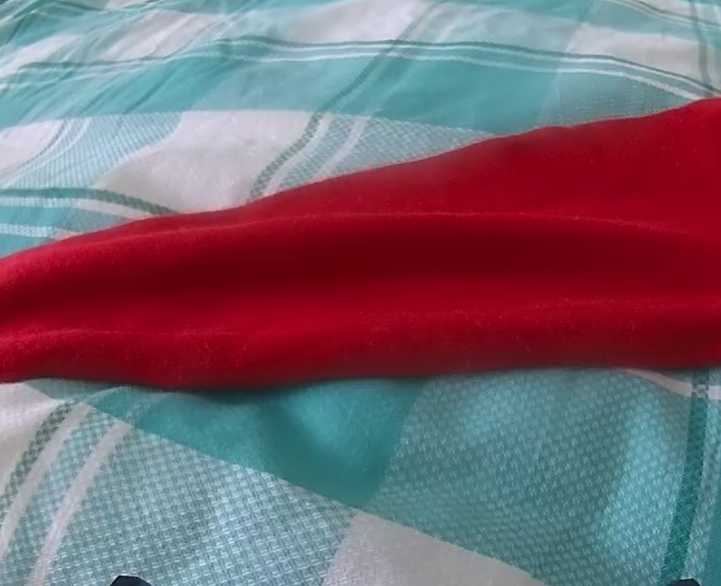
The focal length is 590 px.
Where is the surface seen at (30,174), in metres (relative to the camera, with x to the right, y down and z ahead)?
(-0.177, -0.072, 0.282)

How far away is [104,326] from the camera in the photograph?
185mm

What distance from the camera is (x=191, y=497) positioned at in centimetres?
13.6

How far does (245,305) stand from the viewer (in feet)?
0.61

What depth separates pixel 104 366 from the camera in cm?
17.3

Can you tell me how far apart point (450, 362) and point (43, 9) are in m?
0.71

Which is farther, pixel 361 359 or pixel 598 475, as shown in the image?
pixel 361 359

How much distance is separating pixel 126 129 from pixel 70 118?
0.237 feet

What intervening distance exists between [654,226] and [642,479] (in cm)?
9.5

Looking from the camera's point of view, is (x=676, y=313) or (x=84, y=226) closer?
(x=676, y=313)

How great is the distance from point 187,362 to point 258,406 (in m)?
0.03

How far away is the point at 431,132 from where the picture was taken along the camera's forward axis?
0.24m

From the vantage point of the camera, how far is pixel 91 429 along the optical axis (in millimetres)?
154

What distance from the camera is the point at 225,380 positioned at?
16.6 centimetres

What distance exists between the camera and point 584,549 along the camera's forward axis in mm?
119

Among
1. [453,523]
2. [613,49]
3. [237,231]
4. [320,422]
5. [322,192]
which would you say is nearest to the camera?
[453,523]

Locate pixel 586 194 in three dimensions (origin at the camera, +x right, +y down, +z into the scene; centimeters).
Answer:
(8.2, -3.9, 20.6)

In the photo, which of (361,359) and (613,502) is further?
(361,359)

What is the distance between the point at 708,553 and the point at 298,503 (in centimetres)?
10.1

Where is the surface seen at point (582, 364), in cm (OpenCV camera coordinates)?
(6.3, 1.9, 16.0)

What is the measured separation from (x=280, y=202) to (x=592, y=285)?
0.376ft

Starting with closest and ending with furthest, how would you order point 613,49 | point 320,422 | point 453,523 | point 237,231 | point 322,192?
point 453,523 < point 320,422 < point 237,231 < point 322,192 < point 613,49

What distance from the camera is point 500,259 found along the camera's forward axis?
18.4 cm
